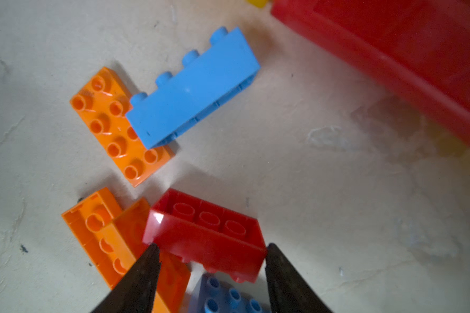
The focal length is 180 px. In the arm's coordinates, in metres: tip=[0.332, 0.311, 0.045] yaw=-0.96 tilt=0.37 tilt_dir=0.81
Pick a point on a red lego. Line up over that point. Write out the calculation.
Red lego: at (193, 228)
Spot straight below the gripper: (210, 259)
Error right in the image ≈ -0.009 m
Error up in the image ≈ 0.017 m
Image right, in the arm's axes = (cos(yaw), sin(yaw)) = (cos(-0.96), sin(-0.96)) = (0.574, -0.819)
Image up, in the arm's axes = (-sin(yaw), cos(yaw)) = (0.819, 0.574)
Move = error right * image right + error up * image up = -0.009 * (0.574, -0.819) + 0.017 * (0.819, 0.574) = (0.009, 0.017) m
Goal = tip + move = (0.332, 0.311) + (0.009, 0.017) = (0.341, 0.328) m
Distance to move = sqrt(0.009^2 + 0.017^2) = 0.019 m
Already lined up (within 0.02 m)? 0.019 < 0.02, so yes
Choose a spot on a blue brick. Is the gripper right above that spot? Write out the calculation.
Blue brick: at (216, 74)
Spot straight below the gripper: (210, 259)
Error right in the image ≈ 0.003 m
Error up in the image ≈ 0.087 m
Image right, in the arm's axes = (cos(yaw), sin(yaw)) = (cos(-0.96), sin(-0.96)) = (0.574, -0.819)
Image up, in the arm's axes = (-sin(yaw), cos(yaw)) = (0.819, 0.574)
Move = error right * image right + error up * image up = 0.003 * (0.574, -0.819) + 0.087 * (0.819, 0.574) = (0.073, 0.047) m
Goal = tip + move = (0.332, 0.311) + (0.073, 0.047) = (0.405, 0.358) m
Distance to move = sqrt(0.073^2 + 0.047^2) = 0.087 m
Lined up (within 0.02 m)? 0.087 >= 0.02, so no
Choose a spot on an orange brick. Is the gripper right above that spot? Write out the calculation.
Orange brick: at (101, 104)
Spot straight below the gripper: (210, 259)
Error right in the image ≈ -0.067 m
Error up in the image ≈ 0.079 m
Image right, in the arm's axes = (cos(yaw), sin(yaw)) = (cos(-0.96), sin(-0.96)) = (0.574, -0.819)
Image up, in the arm's axes = (-sin(yaw), cos(yaw)) = (0.819, 0.574)
Move = error right * image right + error up * image up = -0.067 * (0.574, -0.819) + 0.079 * (0.819, 0.574) = (0.026, 0.100) m
Goal = tip + move = (0.332, 0.311) + (0.026, 0.100) = (0.358, 0.411) m
Distance to move = sqrt(0.026^2 + 0.100^2) = 0.103 m
Lined up (within 0.02 m)? 0.103 >= 0.02, so no
